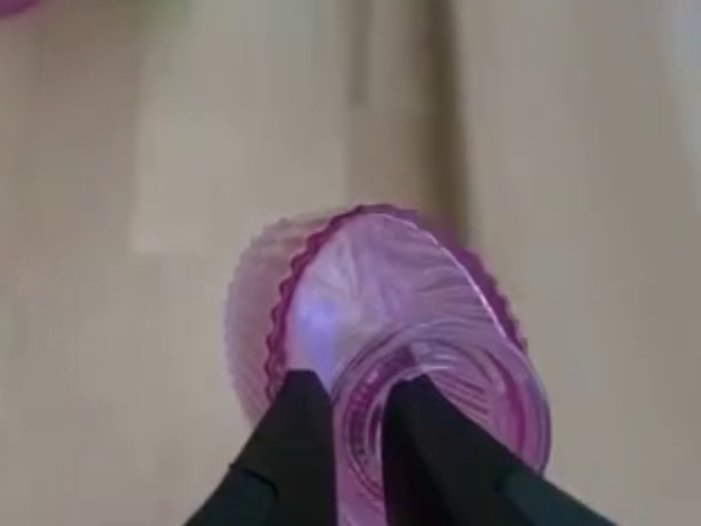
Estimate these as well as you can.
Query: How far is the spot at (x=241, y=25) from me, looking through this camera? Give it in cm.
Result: approximately 35 cm
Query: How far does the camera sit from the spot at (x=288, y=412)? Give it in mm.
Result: approximately 90 mm
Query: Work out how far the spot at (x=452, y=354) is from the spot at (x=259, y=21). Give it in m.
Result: approximately 0.27 m
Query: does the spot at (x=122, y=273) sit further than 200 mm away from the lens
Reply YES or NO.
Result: YES
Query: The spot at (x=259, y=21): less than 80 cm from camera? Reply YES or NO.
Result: YES
